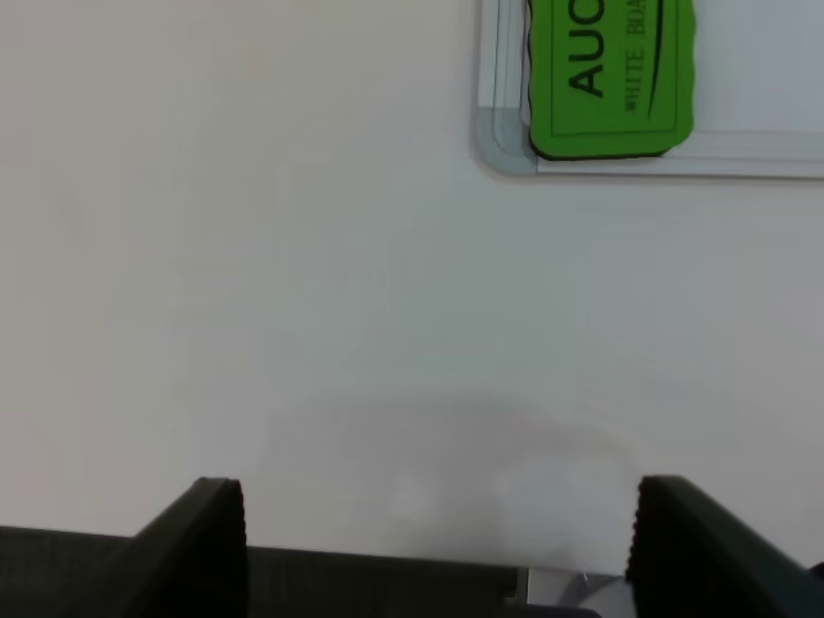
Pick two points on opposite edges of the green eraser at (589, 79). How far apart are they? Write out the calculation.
Physical size ≈ 6.0 cm
Edge pixels: (531, 79), (693, 79)
Size in pixels = 693 - 531 = 162 px
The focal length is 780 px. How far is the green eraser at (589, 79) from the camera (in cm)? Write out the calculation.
Depth = focal length × physical size / size in pixels = 780 × 6.0 / 162 = 28.9 cm
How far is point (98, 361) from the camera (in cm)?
34.3
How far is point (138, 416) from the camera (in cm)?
34.4
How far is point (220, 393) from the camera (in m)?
0.341
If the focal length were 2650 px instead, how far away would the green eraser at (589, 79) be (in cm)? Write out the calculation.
Depth = focal length × physical size / size in pixels = 2650 × 6.0 / 162 = 98.1 cm
